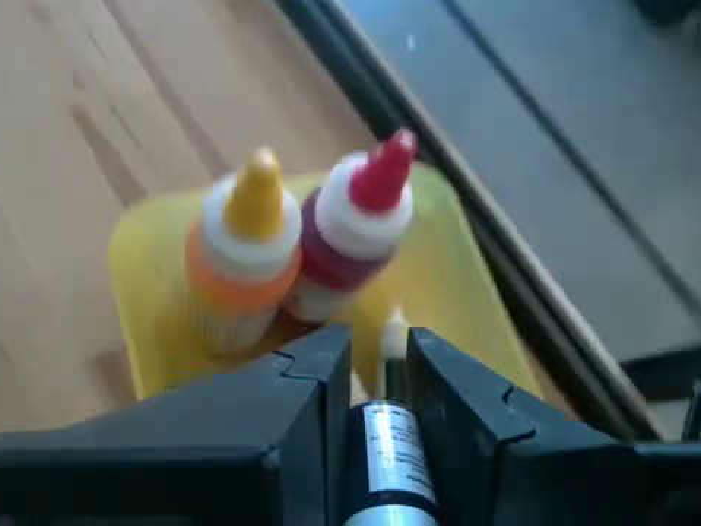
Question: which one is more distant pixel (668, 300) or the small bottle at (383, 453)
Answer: Pixel (668, 300)

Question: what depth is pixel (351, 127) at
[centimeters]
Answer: 27.6cm

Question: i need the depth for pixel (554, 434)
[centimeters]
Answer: 6.1cm

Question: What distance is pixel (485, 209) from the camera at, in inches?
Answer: 10.3in

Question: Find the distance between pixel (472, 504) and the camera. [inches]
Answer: 2.7in

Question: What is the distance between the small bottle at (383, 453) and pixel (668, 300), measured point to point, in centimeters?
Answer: 176.1cm

